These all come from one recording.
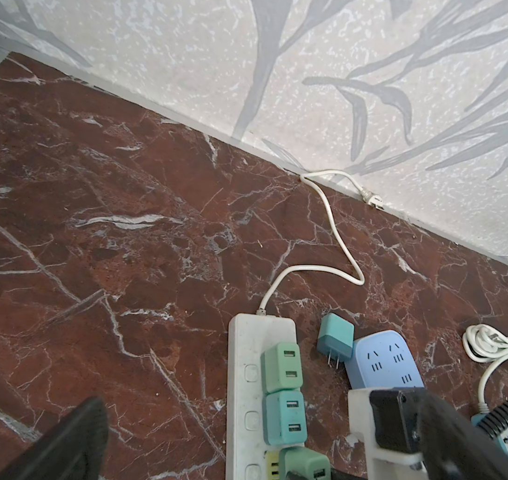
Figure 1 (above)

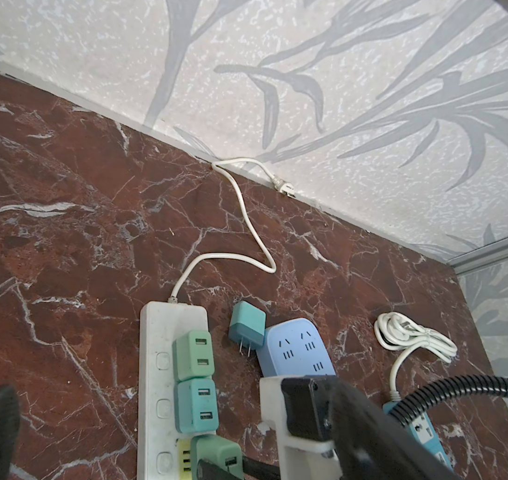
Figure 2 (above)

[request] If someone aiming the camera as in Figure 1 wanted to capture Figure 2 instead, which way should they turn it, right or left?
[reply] Right
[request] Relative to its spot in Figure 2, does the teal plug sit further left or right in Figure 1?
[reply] Right
